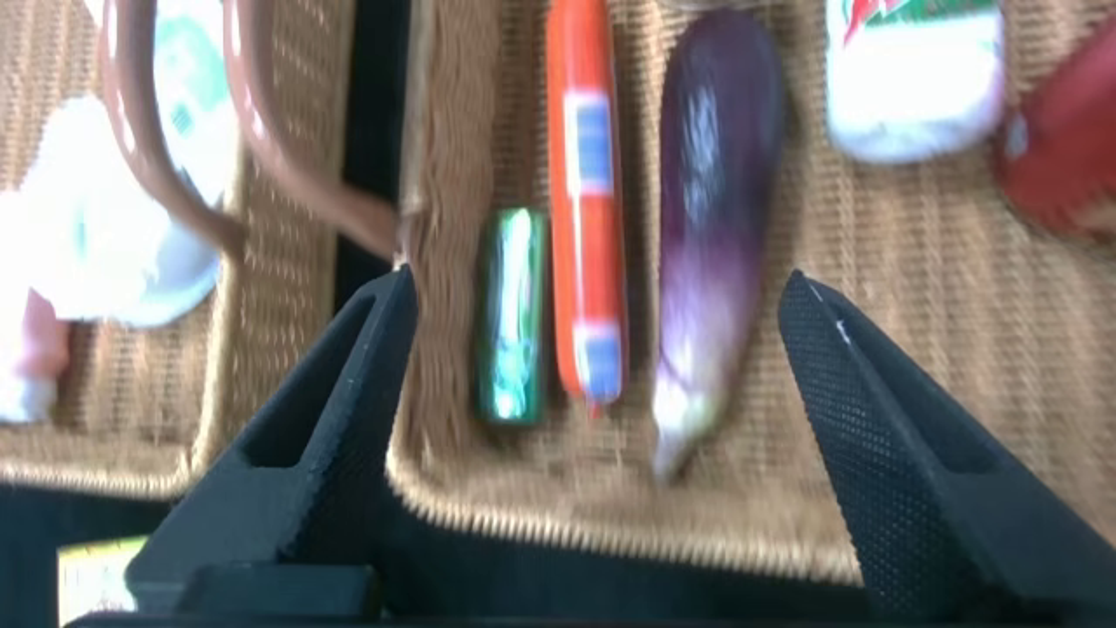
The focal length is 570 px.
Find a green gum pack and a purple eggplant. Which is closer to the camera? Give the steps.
Green gum pack: pixel (513, 314), depth ~ 22.6 cm
Purple eggplant: pixel (715, 192), depth ~ 19.5 cm
Comparison: 19.5 < 22.6
Closer to the camera: purple eggplant
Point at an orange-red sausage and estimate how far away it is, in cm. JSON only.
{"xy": [585, 192], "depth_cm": 21.7}
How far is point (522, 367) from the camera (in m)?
0.224
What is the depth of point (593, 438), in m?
0.230
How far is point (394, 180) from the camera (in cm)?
27.4
